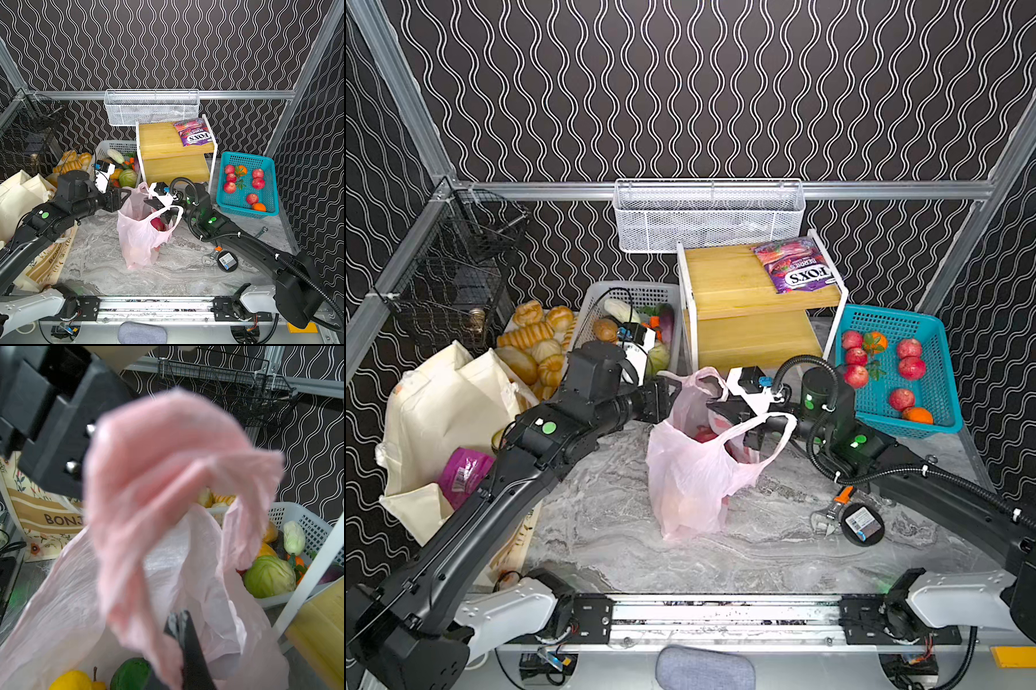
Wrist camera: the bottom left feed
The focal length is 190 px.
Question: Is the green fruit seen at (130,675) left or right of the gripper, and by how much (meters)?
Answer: My estimate is 0.058 m left.

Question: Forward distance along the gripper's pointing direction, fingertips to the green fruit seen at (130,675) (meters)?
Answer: 0.069 m more.

